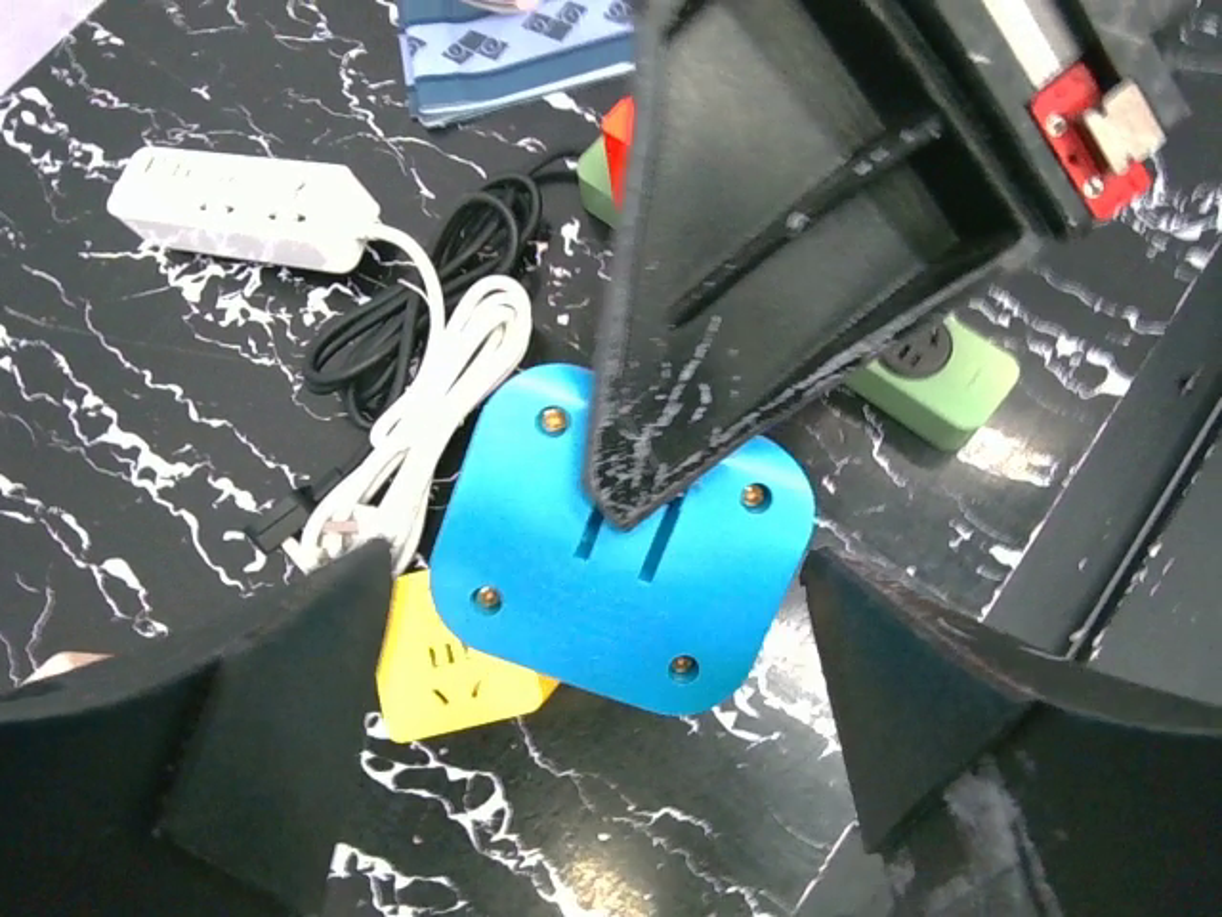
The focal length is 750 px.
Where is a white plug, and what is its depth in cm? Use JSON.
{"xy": [249, 209], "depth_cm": 40.9}
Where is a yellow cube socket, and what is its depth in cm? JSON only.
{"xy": [440, 686], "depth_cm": 26.9}
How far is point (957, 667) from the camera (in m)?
0.088
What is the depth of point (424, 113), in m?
0.459
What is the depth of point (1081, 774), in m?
0.065
